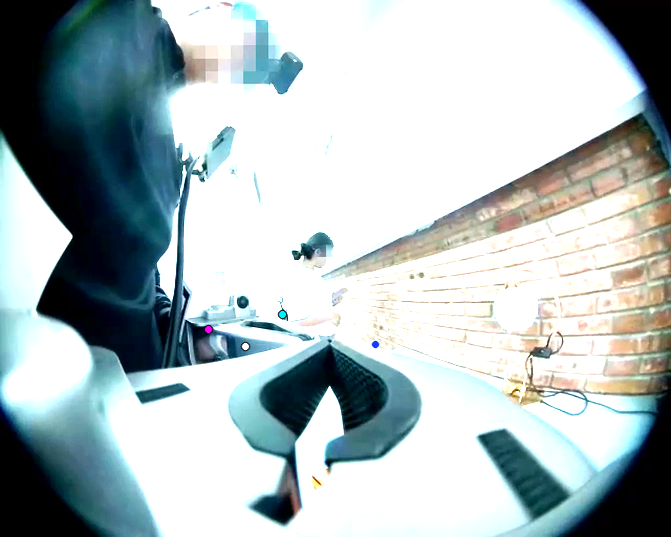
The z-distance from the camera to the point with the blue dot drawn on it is one hundred twenty-three centimetres.
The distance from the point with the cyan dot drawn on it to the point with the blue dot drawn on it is three hundred seventeen centimetres.
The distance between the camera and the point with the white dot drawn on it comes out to twelve centimetres.
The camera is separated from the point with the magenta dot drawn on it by fourteen centimetres.
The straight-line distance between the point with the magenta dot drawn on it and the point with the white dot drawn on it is five centimetres.
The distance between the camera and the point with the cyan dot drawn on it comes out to three hundred eighty-five centimetres.
